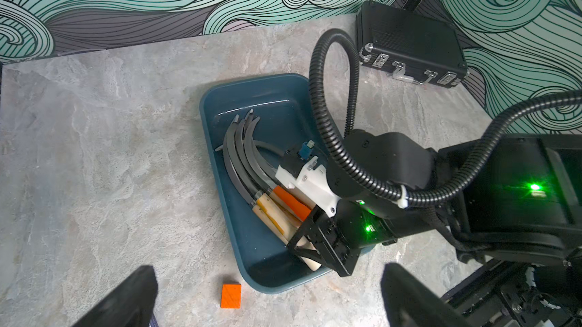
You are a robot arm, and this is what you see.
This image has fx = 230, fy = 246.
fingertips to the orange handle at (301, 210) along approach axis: 9.8 inches
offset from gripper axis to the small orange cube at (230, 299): left by 2.2 inches; down by 10.3 inches
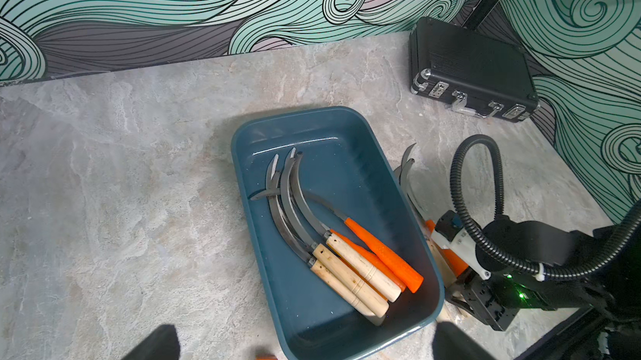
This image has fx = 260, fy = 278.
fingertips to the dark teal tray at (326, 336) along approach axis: 7.1 inches
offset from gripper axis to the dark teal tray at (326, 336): right by 1.2 inches; down by 10.6 inches
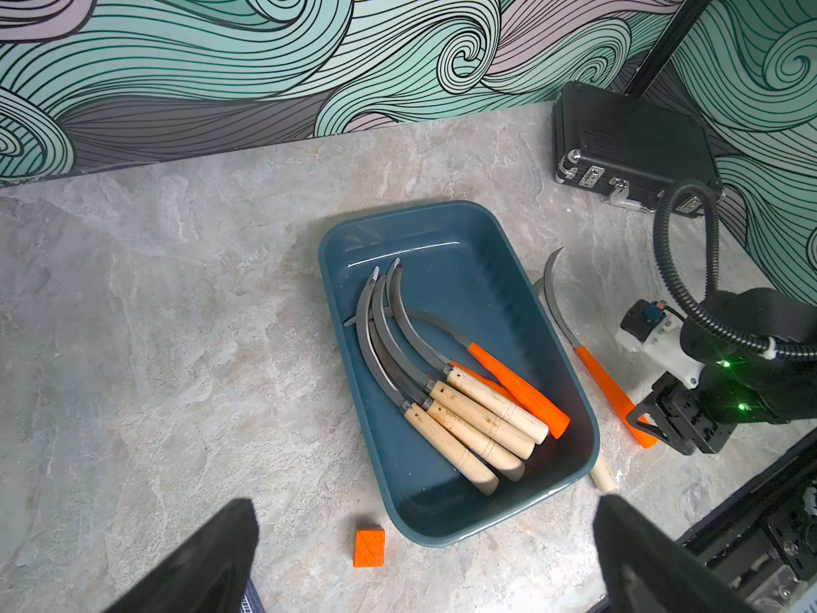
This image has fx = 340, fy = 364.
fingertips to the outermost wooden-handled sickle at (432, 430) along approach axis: 9.4 inches
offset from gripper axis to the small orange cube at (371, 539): left by 2.1 inches; down by 10.0 inches
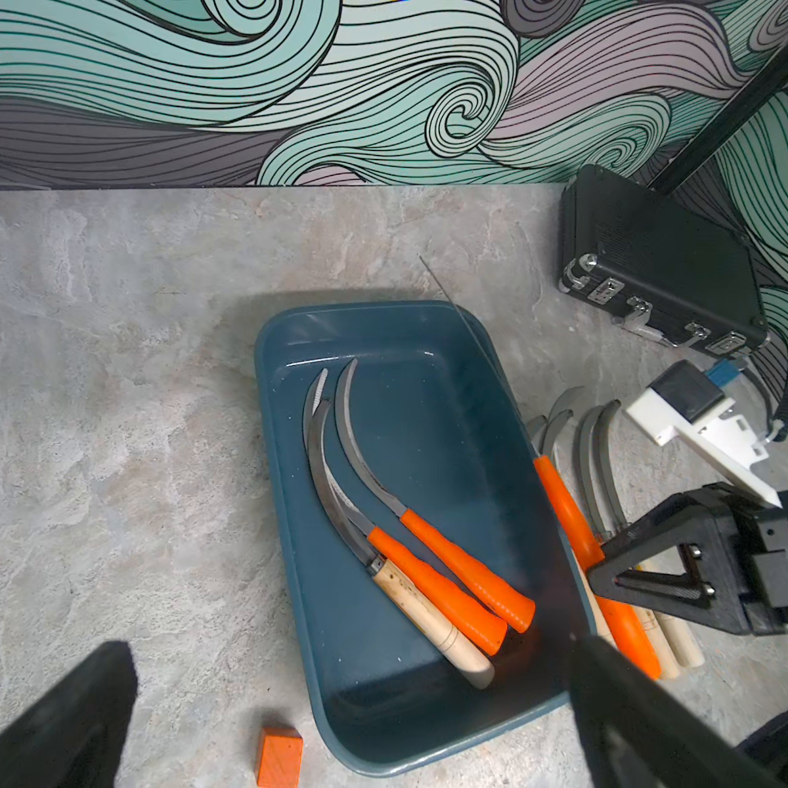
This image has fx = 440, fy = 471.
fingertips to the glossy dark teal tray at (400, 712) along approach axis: 5.8 inches
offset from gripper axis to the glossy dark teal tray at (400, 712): right by 1.5 inches; down by 11.1 inches
